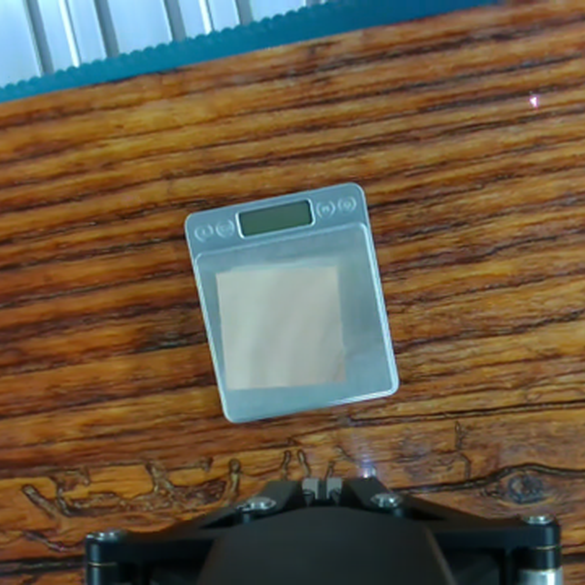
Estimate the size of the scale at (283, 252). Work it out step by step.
Physical span ≈ 12.4 cm
Edge pixels: (272, 199), (311, 408)
Span in pixels = √((311 - 272)² + (408 - 199)²) = 213 px
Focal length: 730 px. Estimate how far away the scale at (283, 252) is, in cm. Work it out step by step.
Depth = focal length × physical span / span in pixels = 730 × 12.4 / 213 = 42.5 cm
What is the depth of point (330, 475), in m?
0.448
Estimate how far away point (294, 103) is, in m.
0.426
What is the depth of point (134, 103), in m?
0.427
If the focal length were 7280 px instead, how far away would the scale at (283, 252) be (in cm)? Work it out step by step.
Depth = focal length × physical span / span in pixels = 7280 × 12.4 / 213 = 423.8 cm
